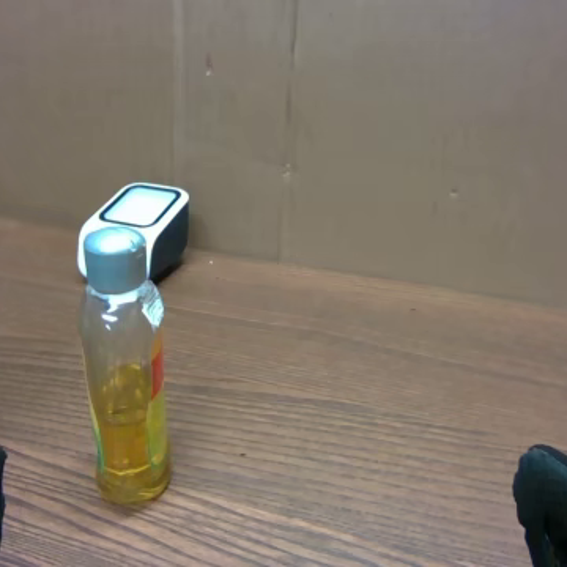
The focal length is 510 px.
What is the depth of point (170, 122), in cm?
63.1
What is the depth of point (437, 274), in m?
0.612
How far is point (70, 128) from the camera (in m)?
0.676
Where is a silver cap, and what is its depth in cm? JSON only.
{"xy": [114, 244], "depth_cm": 25.4}
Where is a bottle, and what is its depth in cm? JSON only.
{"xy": [122, 304], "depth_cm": 26.3}
